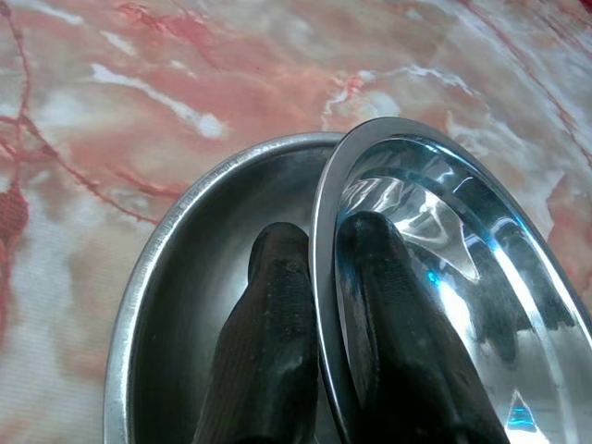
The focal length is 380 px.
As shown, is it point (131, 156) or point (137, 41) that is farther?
point (137, 41)

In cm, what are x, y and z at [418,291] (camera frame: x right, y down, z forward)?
(2.1, 1.2, 6.7)

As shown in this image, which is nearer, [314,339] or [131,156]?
[314,339]

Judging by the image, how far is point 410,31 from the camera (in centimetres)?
32.6

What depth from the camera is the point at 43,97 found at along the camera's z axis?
0.17 m

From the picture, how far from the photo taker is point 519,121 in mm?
302

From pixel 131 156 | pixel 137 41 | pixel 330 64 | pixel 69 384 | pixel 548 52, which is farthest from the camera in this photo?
pixel 548 52

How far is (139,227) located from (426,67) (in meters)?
0.26

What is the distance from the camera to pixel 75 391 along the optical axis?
0.356ft

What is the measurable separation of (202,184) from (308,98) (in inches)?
4.22

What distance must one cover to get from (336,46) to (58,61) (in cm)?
17.6

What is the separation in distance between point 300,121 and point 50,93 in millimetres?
120

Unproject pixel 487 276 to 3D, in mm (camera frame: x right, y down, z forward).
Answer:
(84, 23, 166)

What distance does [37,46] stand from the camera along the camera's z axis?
0.18m

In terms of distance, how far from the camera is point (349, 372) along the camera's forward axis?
67mm

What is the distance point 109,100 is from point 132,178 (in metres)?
0.05

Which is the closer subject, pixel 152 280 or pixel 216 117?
pixel 152 280

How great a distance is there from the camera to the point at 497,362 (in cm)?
15.7

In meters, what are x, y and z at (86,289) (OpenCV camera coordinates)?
(-0.070, 0.022, 0.125)

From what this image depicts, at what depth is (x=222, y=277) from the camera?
0.14 meters

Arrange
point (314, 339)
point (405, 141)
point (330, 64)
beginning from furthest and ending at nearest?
1. point (330, 64)
2. point (405, 141)
3. point (314, 339)

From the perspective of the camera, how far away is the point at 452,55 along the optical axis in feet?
1.08

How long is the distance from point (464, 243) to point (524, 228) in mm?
25
